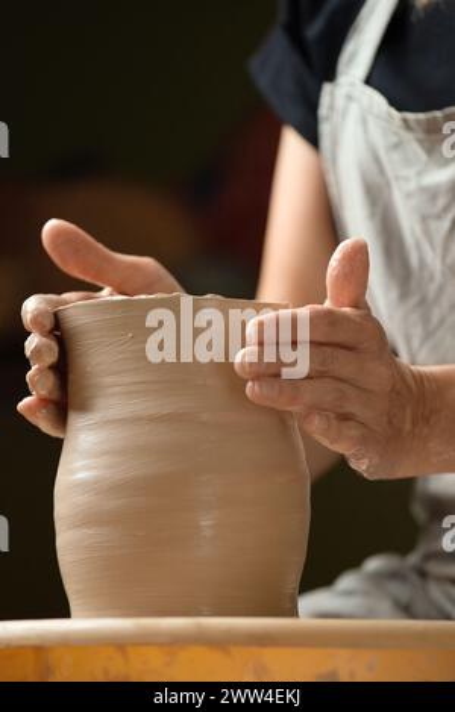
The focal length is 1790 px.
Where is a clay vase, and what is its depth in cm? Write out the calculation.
Position in the image: (173, 476)
Opposite edges: (103, 300), (225, 612)
Size in the image = √((225 − 103)² + (612 − 300)²) = 335 px
Physical size ≈ 18.0 cm
Distance from the camera = focal length × physical size / size in the image = 1790 × 18.0 / 335 = 96.2 cm
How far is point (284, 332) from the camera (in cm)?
91.4
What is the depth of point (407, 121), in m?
1.26
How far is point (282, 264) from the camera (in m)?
1.39
